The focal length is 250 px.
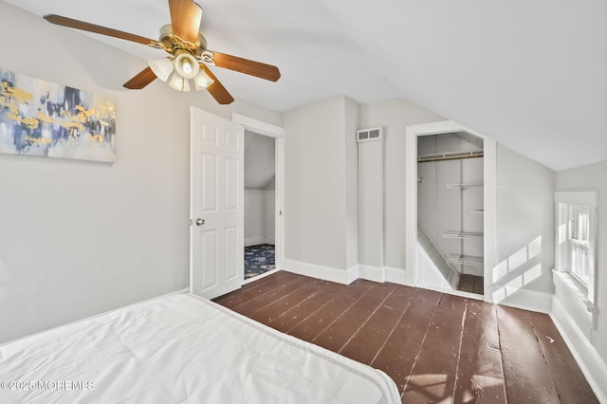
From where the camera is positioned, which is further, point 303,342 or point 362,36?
point 362,36

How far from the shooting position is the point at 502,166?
2.61m

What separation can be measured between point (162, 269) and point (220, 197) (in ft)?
3.13

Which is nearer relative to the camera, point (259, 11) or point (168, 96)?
point (259, 11)

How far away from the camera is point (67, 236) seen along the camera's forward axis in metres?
1.98

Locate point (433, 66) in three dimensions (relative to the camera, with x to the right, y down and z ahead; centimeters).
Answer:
(70, -73, 134)

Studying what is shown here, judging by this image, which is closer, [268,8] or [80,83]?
[268,8]

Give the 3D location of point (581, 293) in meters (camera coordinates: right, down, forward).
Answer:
(2.09, 0.69, 1.87)

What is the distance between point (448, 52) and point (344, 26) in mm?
805

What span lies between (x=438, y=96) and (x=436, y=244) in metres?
2.74

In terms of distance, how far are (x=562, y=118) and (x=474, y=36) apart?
67 centimetres

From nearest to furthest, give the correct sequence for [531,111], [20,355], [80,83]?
1. [20,355]
2. [531,111]
3. [80,83]

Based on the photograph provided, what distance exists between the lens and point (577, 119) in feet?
3.52

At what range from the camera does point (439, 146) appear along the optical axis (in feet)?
12.5

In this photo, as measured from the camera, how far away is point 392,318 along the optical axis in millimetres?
2344

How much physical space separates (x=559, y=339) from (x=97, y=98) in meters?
4.23

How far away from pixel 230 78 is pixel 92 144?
4.84 ft

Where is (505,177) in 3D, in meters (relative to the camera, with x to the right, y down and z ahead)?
(2.10, -0.25, 2.60)

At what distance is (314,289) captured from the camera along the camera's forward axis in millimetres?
3061

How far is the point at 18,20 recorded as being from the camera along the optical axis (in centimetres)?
176

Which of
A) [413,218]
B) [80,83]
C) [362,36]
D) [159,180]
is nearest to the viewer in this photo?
[362,36]

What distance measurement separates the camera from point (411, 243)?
124 inches

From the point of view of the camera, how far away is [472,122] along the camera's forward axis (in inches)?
84.0
